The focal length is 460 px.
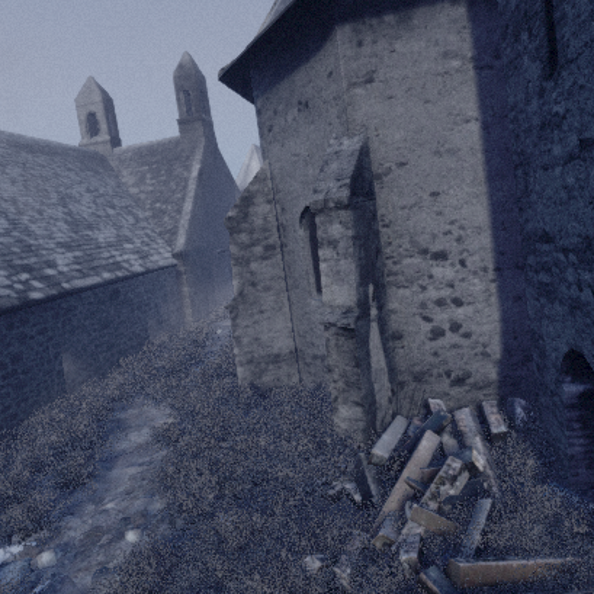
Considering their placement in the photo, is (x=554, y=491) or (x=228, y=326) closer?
(x=554, y=491)

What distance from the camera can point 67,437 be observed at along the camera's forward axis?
8846 mm

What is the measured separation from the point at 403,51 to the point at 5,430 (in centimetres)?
1033

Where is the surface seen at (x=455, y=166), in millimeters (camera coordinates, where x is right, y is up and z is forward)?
(2522, 2115, 7367)

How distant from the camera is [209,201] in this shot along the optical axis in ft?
73.7

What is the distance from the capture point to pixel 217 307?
21.9 meters

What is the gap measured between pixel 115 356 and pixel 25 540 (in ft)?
26.2

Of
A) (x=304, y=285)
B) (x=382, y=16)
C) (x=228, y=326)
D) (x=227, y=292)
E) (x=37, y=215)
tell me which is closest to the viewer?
(x=382, y=16)

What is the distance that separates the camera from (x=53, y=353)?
11.3 m

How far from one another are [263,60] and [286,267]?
14.6 ft

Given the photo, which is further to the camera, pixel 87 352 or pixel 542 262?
pixel 87 352

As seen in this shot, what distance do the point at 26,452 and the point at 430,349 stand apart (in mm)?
7502

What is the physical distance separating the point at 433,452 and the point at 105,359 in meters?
10.2

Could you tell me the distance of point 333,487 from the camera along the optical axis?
6.56 m

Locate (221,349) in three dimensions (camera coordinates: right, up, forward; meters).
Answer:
(-2.31, -1.53, 14.17)

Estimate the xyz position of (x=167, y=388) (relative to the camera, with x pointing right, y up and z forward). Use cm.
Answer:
(-305, -211, 1103)

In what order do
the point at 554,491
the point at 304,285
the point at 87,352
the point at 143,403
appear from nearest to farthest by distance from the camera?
1. the point at 554,491
2. the point at 304,285
3. the point at 143,403
4. the point at 87,352

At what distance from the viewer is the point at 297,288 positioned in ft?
33.4

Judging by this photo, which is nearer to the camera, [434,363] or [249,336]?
[434,363]

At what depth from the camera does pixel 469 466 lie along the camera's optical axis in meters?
5.88

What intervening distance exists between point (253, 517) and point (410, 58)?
6934 millimetres

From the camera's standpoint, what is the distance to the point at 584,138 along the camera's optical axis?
4.29 m

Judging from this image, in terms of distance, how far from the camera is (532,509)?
5.29 m
